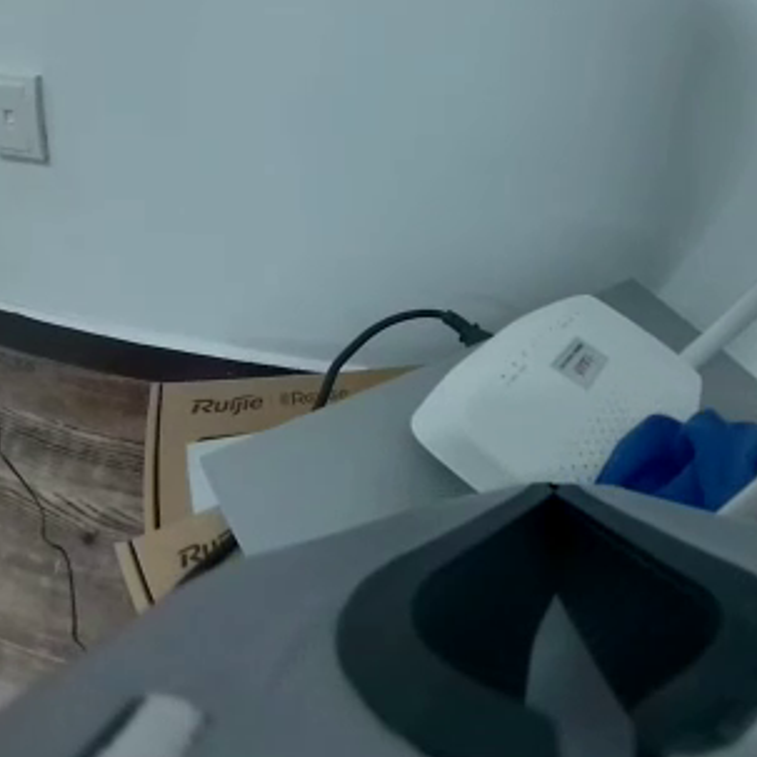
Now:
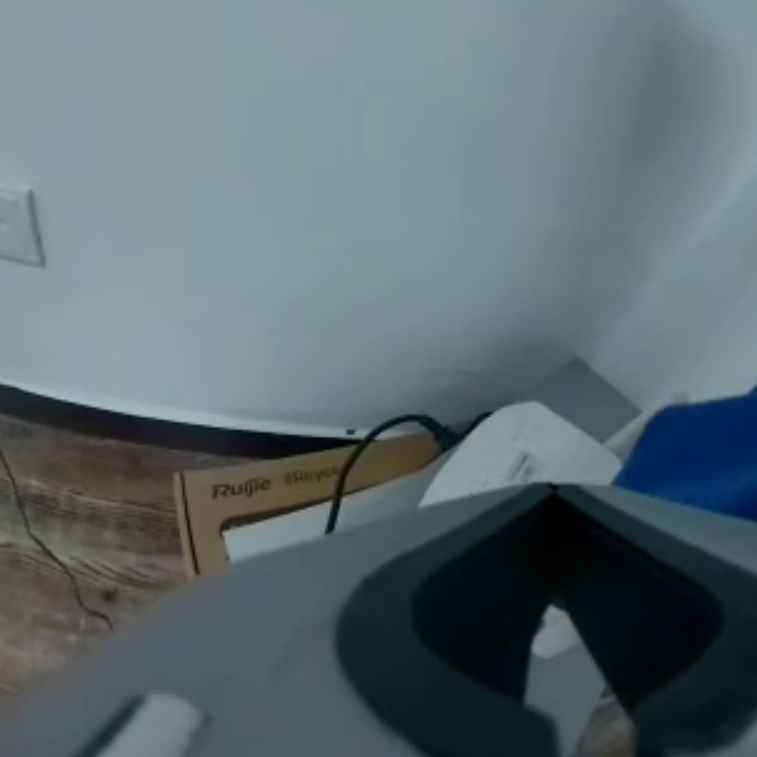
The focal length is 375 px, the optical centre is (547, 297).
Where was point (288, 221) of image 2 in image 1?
[303, 90]
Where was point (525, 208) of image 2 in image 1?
[574, 86]
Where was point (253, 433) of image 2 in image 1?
[267, 366]
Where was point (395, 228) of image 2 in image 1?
[424, 102]
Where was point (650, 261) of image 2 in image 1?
[715, 171]
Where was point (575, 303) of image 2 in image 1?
[630, 217]
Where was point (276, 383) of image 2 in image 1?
[287, 302]
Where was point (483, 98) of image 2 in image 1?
out of view
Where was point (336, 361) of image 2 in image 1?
[354, 275]
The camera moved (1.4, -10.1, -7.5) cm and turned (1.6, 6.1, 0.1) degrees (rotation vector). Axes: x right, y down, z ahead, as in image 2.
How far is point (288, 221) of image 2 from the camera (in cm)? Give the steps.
Match in image 1: (303, 90)
Lens distortion: too large to triangulate
Estimated depth ≈ 33.6 cm
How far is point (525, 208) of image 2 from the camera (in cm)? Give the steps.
Match in image 1: (574, 86)
Lens distortion: too large to triangulate
Estimated depth ≈ 43.6 cm
